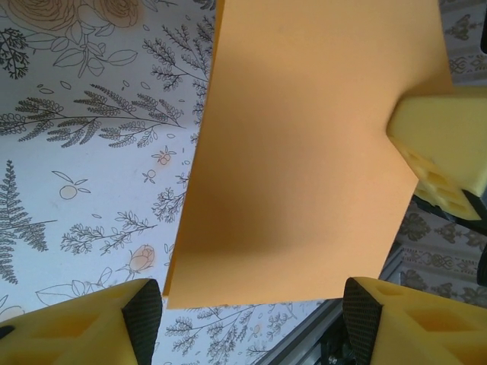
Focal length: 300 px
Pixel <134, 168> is 0mm above the work surface.
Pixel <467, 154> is 171mm above the work surface.
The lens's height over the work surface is 182mm.
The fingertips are 123mm off the work surface.
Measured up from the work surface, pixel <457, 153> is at 168mm.
